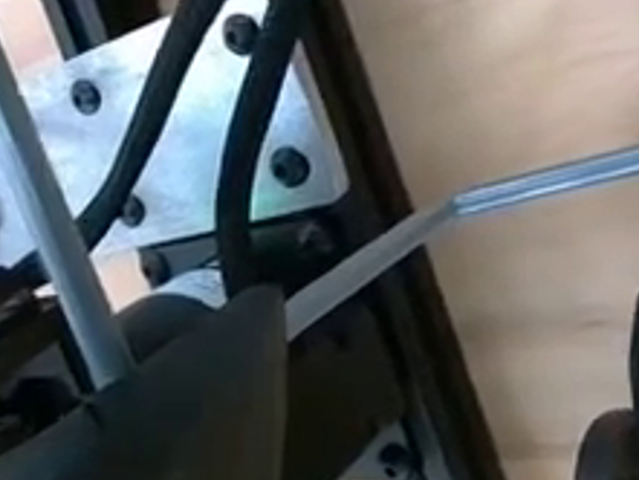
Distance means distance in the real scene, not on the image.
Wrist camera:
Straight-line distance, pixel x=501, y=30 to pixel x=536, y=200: 4 cm.
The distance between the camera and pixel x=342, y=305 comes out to 21 cm.
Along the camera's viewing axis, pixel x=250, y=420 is 8 cm out.
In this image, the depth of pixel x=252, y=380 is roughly 9 cm.
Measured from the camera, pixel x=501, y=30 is 19 cm away.
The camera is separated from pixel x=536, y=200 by 20 cm.
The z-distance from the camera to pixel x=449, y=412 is 22 cm.
